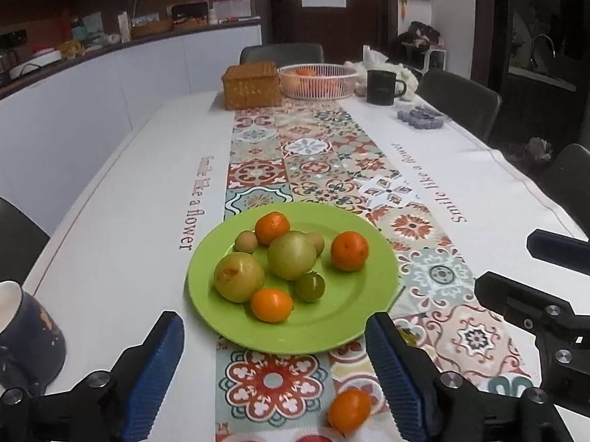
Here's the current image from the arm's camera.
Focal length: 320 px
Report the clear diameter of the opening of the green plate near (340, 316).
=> About 19.8cm.
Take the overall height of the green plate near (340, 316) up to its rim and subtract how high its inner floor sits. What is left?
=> About 1.6cm.
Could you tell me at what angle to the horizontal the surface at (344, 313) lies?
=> About 21°.
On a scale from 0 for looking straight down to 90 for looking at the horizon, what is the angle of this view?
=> About 53°.
